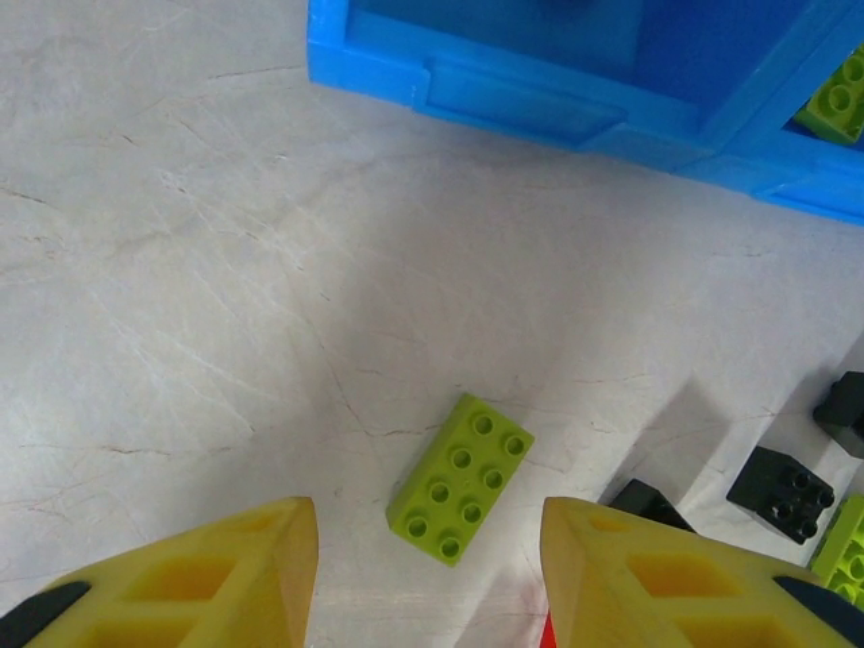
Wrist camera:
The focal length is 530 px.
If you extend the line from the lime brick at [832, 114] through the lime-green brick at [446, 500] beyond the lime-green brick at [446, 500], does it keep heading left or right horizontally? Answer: left
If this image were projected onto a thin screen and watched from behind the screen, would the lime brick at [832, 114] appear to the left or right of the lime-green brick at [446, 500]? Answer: left
